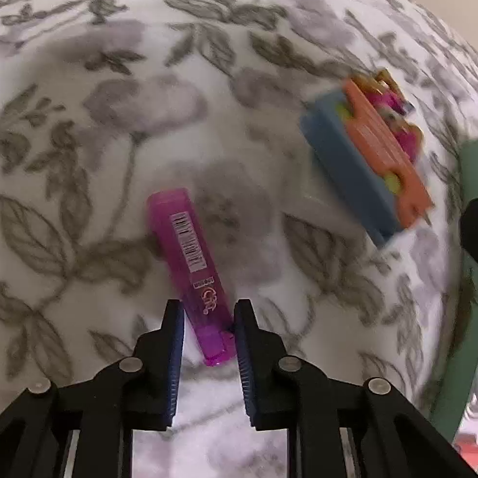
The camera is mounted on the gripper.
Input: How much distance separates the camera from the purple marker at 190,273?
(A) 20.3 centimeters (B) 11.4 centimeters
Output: B
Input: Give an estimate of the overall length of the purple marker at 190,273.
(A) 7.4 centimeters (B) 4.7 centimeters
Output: A
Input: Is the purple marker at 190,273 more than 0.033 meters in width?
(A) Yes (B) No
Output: B
